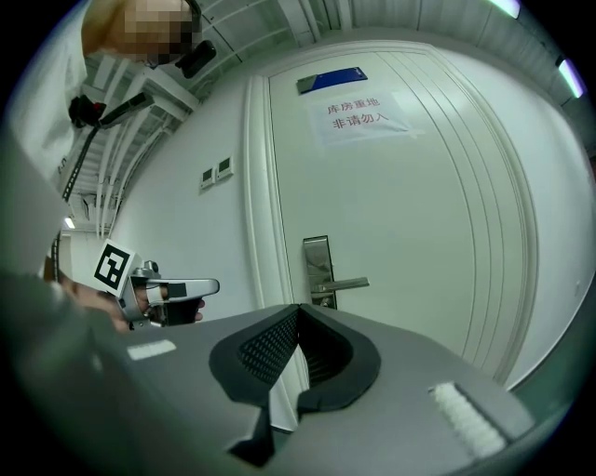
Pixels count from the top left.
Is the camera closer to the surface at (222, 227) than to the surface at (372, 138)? No
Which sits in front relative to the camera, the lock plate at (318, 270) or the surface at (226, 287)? That would be the lock plate at (318, 270).
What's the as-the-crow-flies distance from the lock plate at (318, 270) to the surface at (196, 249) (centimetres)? 54.1 cm
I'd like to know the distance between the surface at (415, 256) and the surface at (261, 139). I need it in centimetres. Estimated: 60.5 cm.
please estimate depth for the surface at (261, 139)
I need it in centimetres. Somewhere near 43.9 cm.
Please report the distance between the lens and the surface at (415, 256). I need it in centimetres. Roughly 29.5 cm from the viewpoint.
